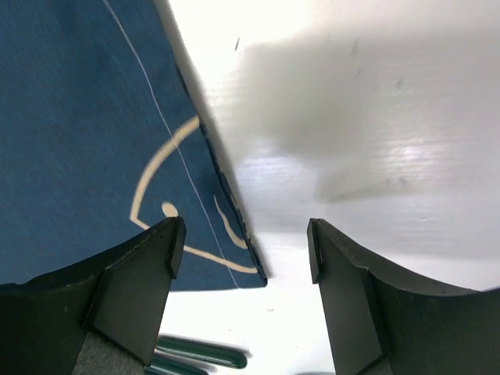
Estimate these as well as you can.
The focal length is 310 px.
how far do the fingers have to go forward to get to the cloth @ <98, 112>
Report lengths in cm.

roughly 4.5 centimetres

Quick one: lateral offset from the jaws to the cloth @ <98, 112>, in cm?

left by 7.5 centimetres

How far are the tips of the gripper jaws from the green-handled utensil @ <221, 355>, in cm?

roughly 16.5 centimetres

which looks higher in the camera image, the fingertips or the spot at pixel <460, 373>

the fingertips

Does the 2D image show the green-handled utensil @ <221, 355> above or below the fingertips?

below

